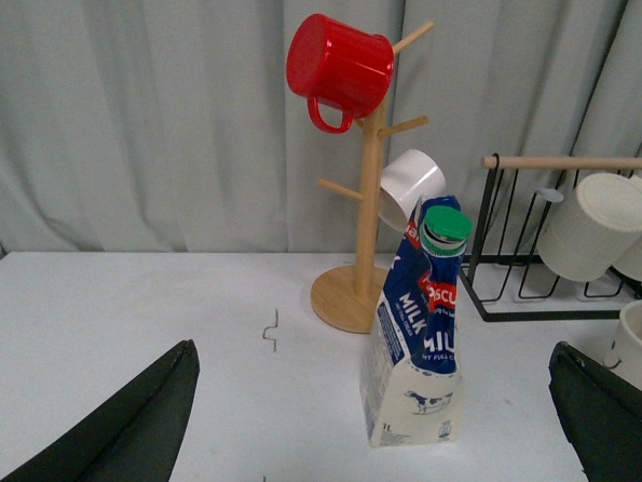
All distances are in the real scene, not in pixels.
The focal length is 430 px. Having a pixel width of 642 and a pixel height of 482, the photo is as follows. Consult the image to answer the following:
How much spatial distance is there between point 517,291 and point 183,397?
54.1 cm

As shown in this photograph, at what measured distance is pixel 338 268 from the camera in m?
0.570

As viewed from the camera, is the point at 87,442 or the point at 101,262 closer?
the point at 87,442

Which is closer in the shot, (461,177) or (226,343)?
(226,343)

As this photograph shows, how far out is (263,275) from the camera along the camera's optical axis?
581 millimetres

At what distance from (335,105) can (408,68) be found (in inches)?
5.45

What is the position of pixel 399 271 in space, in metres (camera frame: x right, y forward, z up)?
(0.064, 0.351, -0.025)

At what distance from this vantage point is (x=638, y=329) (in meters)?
0.404

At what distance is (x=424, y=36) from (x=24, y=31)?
0.408m

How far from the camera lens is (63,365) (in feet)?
1.426

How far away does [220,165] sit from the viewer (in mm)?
530

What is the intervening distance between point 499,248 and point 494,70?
0.235m

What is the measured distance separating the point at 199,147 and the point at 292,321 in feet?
0.760

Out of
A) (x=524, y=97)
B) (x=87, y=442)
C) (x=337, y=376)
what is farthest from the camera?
(x=524, y=97)

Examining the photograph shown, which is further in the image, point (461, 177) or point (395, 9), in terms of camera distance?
point (461, 177)

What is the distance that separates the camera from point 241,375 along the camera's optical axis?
1.394 feet

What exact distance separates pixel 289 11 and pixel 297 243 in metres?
0.292

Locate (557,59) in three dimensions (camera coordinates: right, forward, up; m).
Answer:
(0.257, 0.467, 0.196)

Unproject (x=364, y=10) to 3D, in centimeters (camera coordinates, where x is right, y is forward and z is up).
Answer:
(4.4, 44.2, 23.4)

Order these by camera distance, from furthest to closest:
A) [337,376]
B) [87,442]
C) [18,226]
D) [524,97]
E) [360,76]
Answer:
[18,226]
[524,97]
[337,376]
[360,76]
[87,442]

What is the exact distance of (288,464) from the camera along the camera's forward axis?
0.341 m

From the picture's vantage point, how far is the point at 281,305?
0.525 meters

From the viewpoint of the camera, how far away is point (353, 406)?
1.288 ft
